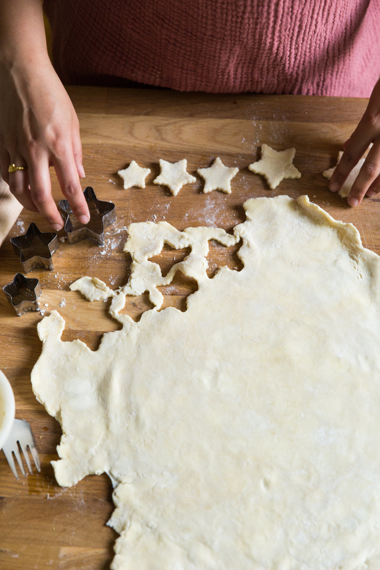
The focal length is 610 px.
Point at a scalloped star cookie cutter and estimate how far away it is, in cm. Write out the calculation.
Pixel: (35, 248)
Edge pixels: (16, 253), (57, 242)
Span in pixels = √((57 − 16)² + (253 − 242)²) = 42 px
True span ≈ 3.7 cm
Depth = focal length × true span ÷ span in pixels = 610 × 3.7 ÷ 42 = 53.7 cm
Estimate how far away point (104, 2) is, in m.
0.564
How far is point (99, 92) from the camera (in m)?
0.624
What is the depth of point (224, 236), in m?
0.547
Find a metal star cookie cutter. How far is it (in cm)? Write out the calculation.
Pixel: (85, 230)
Edge pixels: (66, 235), (113, 202)
Span in pixels = √((113 − 66)² + (235 − 202)²) = 57 px
True span ≈ 5.1 cm
Depth = focal length × true span ÷ span in pixels = 610 × 5.1 ÷ 57 = 54.6 cm
